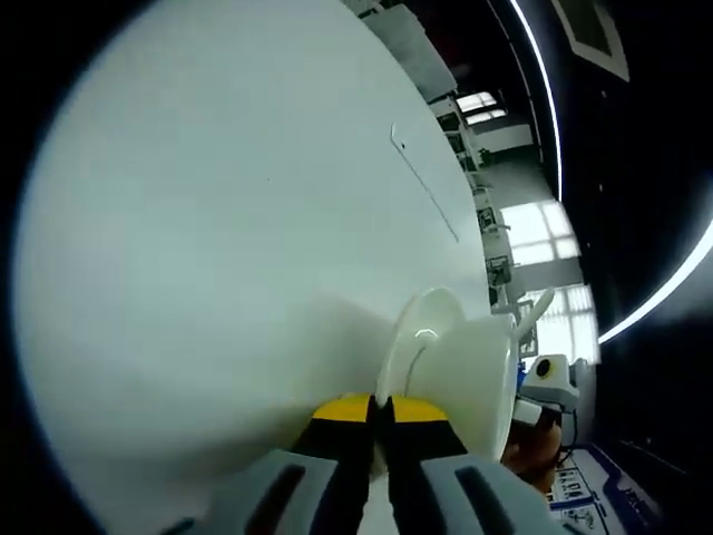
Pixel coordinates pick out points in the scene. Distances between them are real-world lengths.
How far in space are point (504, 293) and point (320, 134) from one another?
2400 mm

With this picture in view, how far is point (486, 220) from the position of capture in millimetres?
4038

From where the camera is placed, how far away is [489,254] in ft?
15.207

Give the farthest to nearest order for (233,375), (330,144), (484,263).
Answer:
(484,263) > (330,144) > (233,375)

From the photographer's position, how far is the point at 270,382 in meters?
0.103

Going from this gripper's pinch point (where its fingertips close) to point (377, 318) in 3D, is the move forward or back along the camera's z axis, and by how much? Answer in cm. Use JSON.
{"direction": "forward", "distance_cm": 6.4}

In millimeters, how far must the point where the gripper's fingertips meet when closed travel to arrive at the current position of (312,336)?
41

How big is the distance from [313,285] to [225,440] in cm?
10.0

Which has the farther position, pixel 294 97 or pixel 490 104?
pixel 490 104

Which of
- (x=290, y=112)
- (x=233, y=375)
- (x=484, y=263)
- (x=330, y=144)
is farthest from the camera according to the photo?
(x=484, y=263)

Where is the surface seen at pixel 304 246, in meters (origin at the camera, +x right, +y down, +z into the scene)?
(-0.042, -0.026, 0.136)

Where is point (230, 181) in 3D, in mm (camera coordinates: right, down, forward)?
(-75, -56, 96)

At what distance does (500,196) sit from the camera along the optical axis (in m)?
4.831

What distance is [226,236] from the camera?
9.5 centimetres

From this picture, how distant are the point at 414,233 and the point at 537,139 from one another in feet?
21.028

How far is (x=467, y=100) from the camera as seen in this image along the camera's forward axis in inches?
159.48

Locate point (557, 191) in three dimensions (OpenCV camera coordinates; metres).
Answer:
(4.196, -2.248, 3.806)

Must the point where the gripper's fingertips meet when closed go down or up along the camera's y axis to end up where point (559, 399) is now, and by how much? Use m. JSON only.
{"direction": "down", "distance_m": 0.070}

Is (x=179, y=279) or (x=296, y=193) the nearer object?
(x=179, y=279)

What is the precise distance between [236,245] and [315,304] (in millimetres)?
59

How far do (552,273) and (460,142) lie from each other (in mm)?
3094

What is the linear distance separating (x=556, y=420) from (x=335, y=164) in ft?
1.110

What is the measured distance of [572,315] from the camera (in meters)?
3.199

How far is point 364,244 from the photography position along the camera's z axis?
189mm

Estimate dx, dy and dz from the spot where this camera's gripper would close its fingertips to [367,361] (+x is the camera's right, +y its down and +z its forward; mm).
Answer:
(-3, 3, 44)

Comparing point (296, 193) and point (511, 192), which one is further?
point (511, 192)

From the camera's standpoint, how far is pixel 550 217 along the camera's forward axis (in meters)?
4.008
